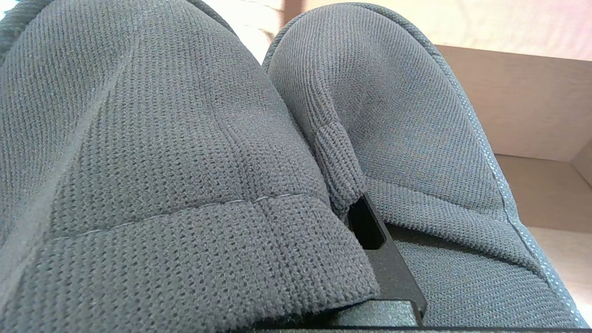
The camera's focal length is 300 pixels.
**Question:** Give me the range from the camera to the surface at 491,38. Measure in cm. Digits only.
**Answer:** 50

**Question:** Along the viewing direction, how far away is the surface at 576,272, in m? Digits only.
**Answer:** 0.85

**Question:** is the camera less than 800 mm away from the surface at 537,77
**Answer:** no

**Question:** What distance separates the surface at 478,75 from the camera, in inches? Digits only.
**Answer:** 42

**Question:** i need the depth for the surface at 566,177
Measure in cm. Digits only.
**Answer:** 114

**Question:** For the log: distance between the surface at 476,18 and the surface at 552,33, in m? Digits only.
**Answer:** 0.13

